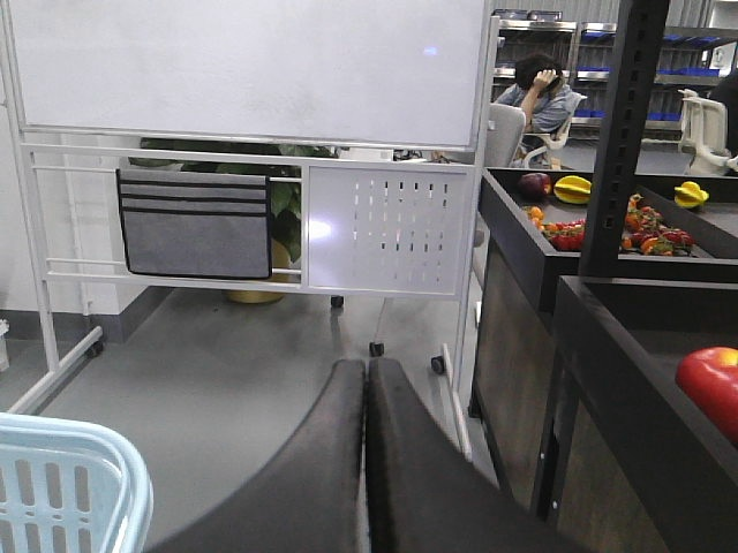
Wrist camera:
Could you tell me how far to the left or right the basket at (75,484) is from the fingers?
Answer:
Around 6.4 in left.
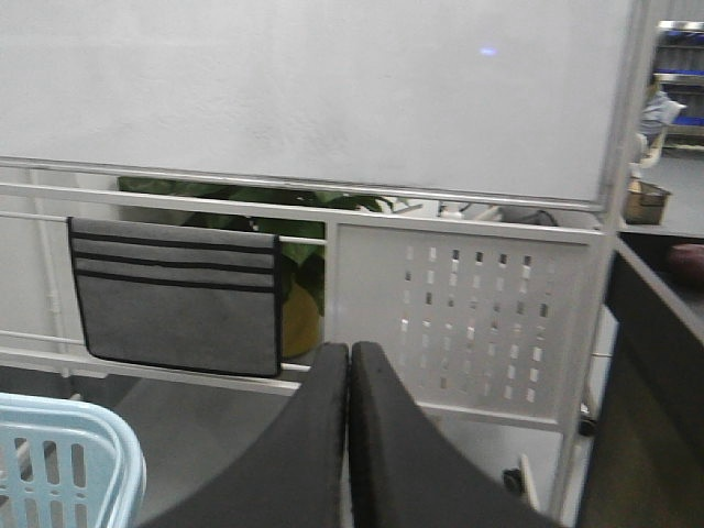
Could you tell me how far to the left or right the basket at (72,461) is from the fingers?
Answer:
Around 7.0 in left.
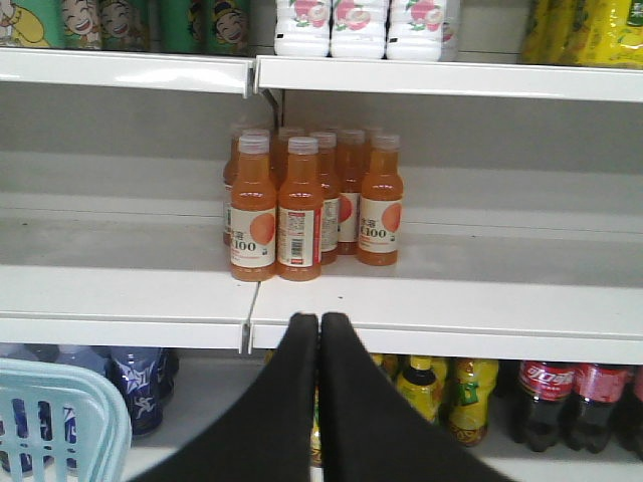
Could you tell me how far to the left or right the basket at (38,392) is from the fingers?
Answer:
Around 7.3 in left.
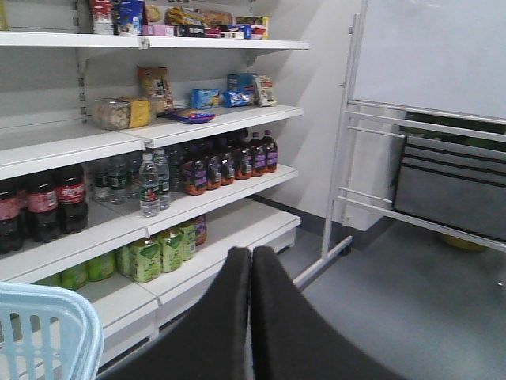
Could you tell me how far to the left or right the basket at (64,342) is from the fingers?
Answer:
Around 6.3 in left.
